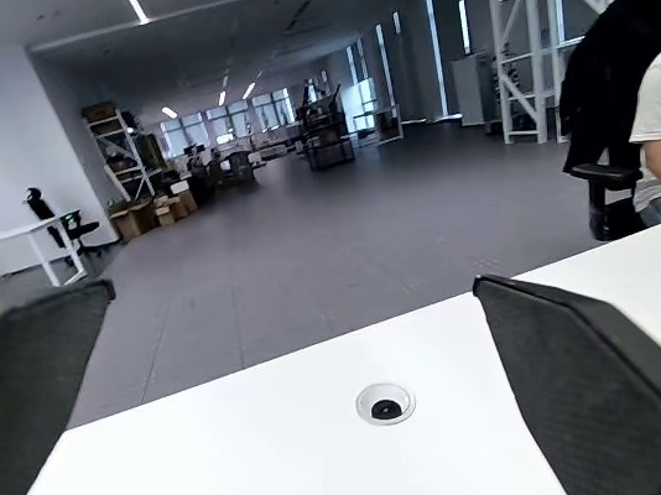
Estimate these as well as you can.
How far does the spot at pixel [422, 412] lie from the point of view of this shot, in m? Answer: 0.380 m
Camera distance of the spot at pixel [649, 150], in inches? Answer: 42.7 in
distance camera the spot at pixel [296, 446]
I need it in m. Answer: 0.373 m
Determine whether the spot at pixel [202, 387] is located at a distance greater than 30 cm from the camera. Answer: Yes
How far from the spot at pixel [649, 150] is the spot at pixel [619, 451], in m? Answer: 1.362 m
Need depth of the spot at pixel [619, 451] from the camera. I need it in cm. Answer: 5.4 cm
